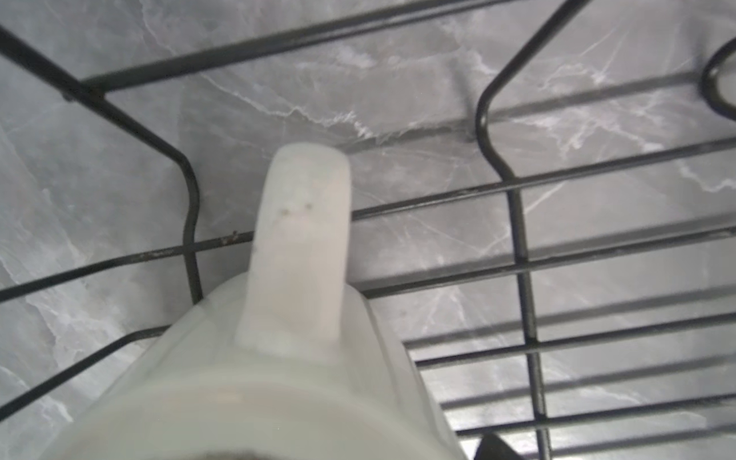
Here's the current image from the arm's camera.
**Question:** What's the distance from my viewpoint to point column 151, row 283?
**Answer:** Approx. 13.7 centimetres.

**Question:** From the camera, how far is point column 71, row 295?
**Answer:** Approx. 13.3 centimetres.

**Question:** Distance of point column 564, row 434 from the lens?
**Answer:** Approx. 16.6 centimetres.

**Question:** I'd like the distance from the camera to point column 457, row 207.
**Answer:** Approx. 15.3 centimetres.

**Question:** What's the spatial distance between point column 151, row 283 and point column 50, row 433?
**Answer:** Approx. 7.6 centimetres.

